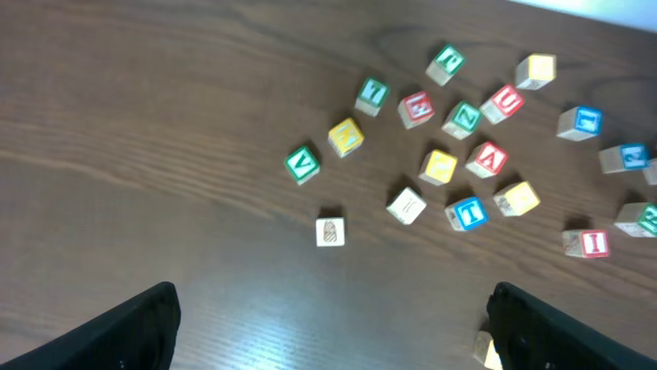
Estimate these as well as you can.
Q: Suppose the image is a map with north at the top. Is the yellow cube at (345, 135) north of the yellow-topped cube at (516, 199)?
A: yes
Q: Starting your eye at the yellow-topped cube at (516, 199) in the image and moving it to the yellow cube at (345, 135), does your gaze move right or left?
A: left
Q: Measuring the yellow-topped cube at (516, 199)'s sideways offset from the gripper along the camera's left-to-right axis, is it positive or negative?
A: positive
